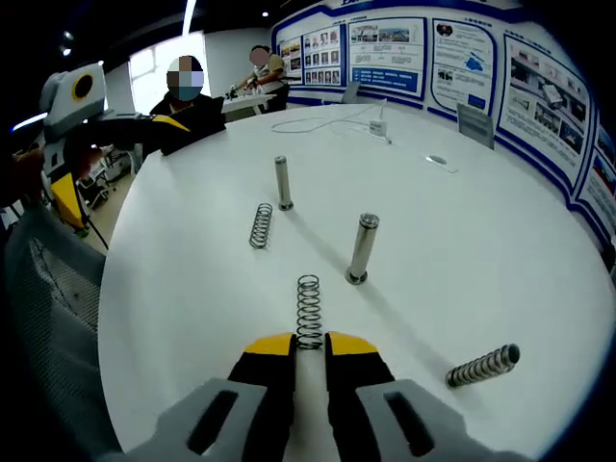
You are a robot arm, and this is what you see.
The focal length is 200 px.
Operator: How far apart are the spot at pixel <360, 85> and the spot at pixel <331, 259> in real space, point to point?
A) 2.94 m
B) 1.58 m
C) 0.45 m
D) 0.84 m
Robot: A)
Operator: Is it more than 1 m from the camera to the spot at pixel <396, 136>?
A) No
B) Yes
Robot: A)
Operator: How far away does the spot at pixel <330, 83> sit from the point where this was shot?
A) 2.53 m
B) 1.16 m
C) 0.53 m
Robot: A)
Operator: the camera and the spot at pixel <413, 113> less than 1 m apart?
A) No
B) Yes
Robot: A)
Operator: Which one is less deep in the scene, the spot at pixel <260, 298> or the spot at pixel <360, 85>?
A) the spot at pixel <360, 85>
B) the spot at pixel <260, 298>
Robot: B)
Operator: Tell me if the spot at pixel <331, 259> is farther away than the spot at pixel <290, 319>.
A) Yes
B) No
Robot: A)
